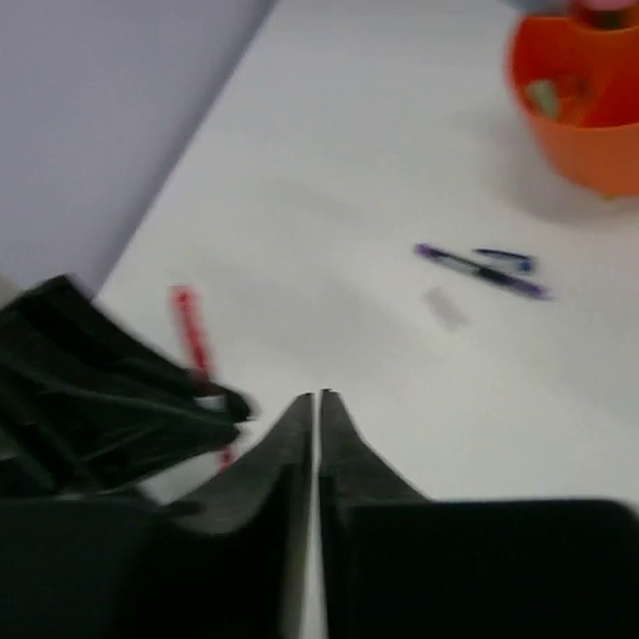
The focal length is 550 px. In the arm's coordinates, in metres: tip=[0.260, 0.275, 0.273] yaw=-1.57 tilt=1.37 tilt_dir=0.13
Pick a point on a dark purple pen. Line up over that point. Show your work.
Dark purple pen: at (441, 257)
Where the gripper would land: (544, 511)
Gap right in the image ~ -0.044 m
Gap up in the image ~ 0.198 m
Image right, in the arm's axes = (cos(yaw), sin(yaw)) = (cos(-1.57), sin(-1.57)) = (0.001, -1.000)
Image up, in the arm's axes = (-sin(yaw), cos(yaw)) = (1.000, 0.001)
Move = gap right * image right + gap up * image up = -0.044 * (0.001, -1.000) + 0.198 * (1.000, 0.001) = (0.198, 0.044) m
Goal = tip + move = (0.260, 0.275) + (0.198, 0.044) = (0.458, 0.319) m
Distance to move = sqrt(0.198**2 + 0.044**2) = 0.203 m
Lined up to begin with (within 0.02 m)? 0.203 >= 0.02, so no
